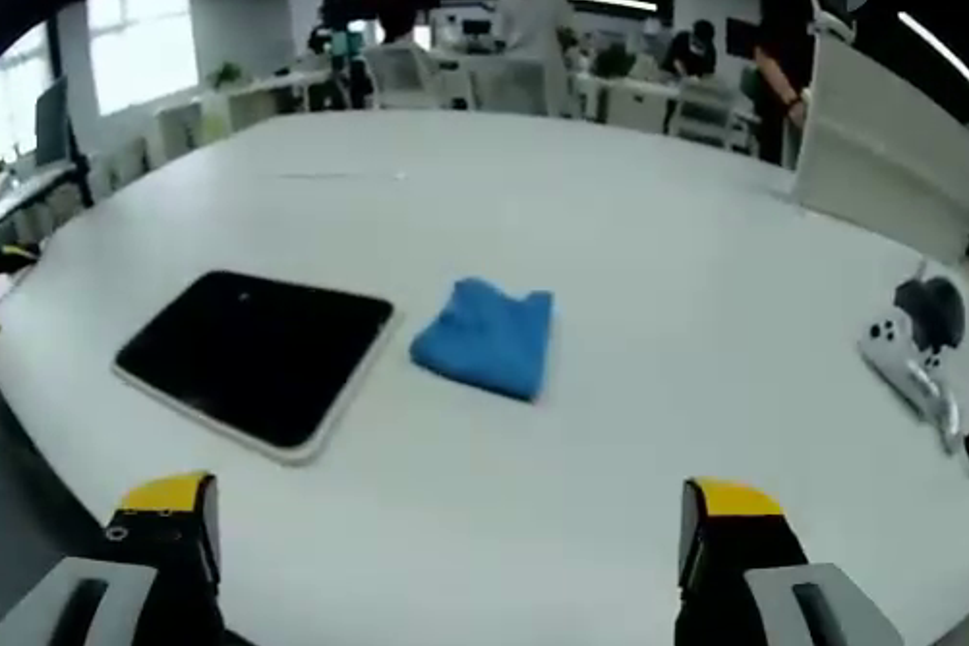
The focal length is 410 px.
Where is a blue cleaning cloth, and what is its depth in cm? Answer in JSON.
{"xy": [488, 339], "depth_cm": 28.1}
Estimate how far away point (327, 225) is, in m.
0.48
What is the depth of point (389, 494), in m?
0.21
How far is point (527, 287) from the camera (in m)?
0.36
